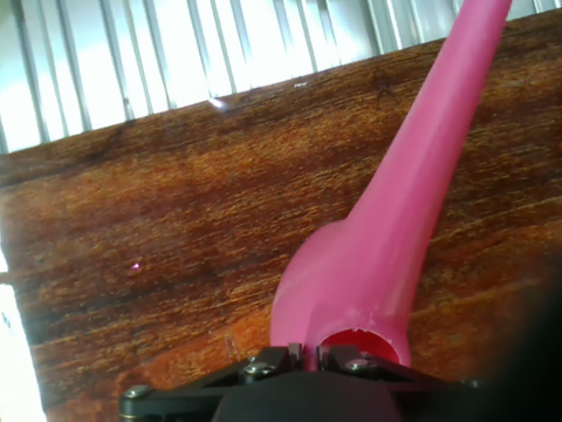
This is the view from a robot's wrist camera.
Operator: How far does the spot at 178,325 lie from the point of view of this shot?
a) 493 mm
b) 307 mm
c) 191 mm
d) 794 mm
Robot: a)
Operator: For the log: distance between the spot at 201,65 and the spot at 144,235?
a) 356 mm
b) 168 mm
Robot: b)
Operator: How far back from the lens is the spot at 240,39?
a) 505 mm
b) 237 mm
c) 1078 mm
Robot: a)
